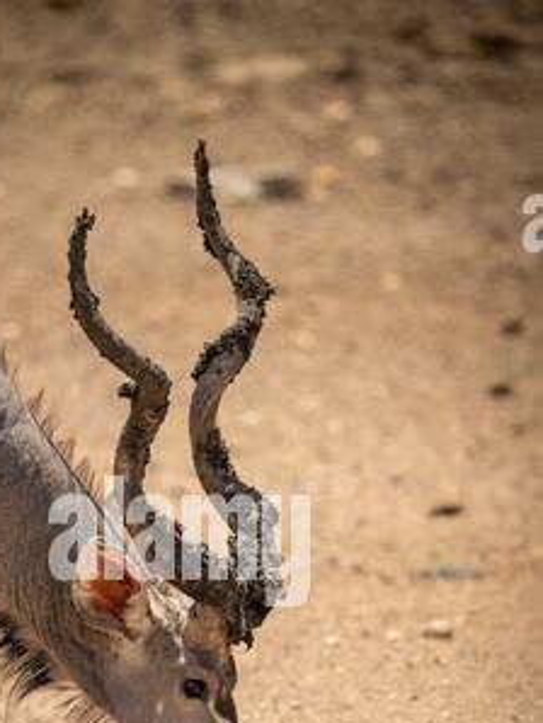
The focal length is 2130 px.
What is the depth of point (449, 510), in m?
12.758
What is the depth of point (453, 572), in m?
11.727
